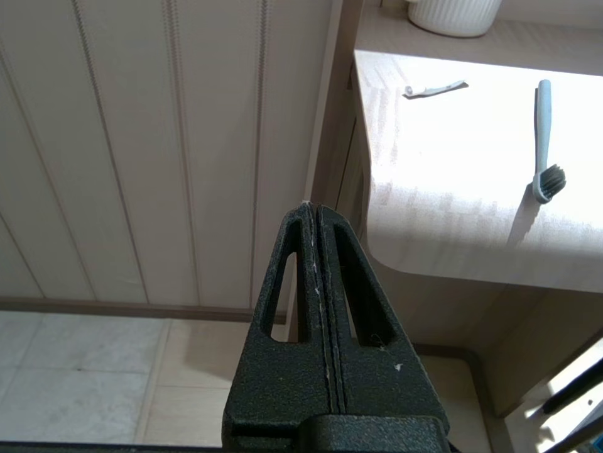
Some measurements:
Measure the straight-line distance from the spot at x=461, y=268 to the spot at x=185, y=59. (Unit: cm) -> 48.4 cm.
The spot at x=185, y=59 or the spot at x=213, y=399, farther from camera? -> The spot at x=213, y=399.
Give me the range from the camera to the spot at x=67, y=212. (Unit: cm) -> 82.9 cm.
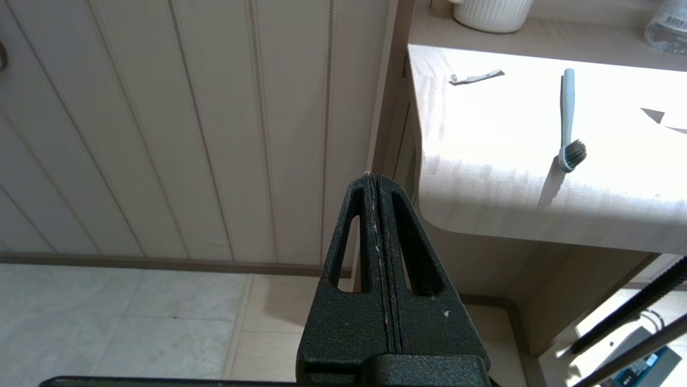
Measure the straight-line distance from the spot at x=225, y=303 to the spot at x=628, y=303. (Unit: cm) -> 108.7 cm.
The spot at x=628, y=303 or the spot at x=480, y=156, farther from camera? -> The spot at x=628, y=303.
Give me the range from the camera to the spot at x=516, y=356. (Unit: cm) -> 102.7 cm.
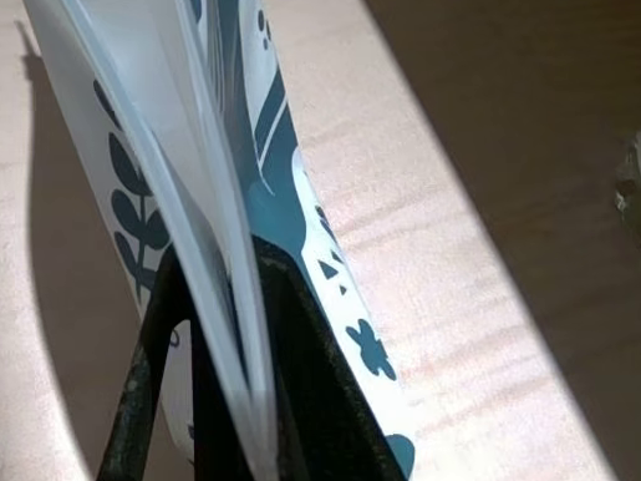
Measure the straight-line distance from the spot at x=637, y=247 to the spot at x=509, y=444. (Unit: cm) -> 10.1 cm.
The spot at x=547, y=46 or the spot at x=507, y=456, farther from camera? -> The spot at x=547, y=46.
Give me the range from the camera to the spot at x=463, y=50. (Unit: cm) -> 37.2 cm.
